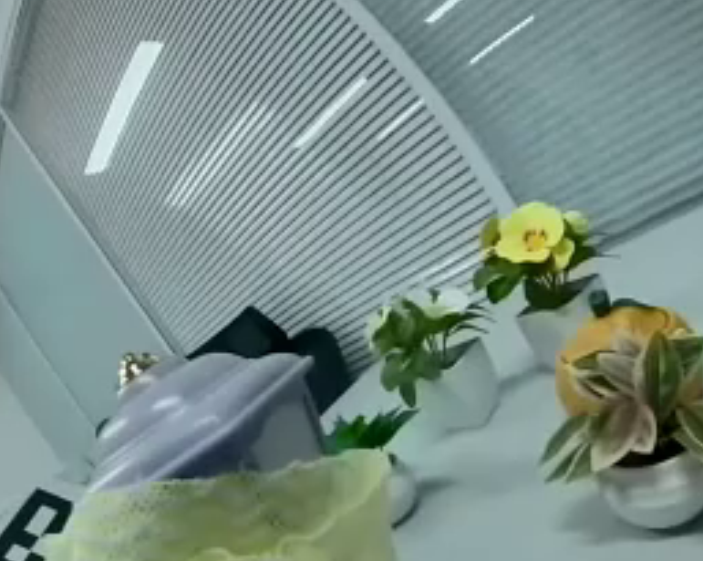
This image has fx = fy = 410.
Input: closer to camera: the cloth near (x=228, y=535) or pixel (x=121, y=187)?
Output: the cloth near (x=228, y=535)
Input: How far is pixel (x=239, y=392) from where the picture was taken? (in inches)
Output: 4.1in
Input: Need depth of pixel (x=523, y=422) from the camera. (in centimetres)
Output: 34.5cm
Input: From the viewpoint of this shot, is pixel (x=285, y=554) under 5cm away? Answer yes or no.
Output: no
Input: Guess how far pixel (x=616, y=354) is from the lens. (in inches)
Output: 7.7in
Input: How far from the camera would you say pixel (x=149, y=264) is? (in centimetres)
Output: 129.2cm
